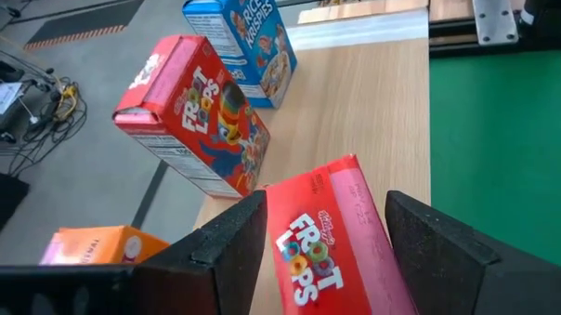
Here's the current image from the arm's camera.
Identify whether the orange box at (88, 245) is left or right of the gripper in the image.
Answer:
left
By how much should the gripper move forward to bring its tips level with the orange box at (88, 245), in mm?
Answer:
14
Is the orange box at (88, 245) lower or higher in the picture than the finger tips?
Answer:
lower
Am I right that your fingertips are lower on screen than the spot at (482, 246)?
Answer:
no
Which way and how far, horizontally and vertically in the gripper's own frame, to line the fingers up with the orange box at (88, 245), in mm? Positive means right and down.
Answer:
-105, 30
